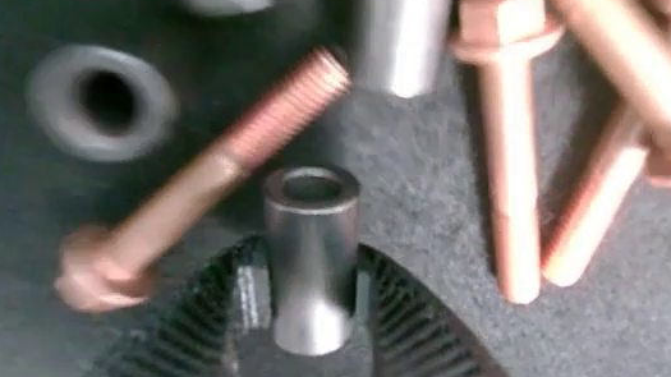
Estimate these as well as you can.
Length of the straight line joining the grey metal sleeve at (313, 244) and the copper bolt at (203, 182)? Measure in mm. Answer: 30
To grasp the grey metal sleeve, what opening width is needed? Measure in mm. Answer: 18
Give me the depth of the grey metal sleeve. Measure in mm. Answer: 112
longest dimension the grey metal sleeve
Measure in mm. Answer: 40
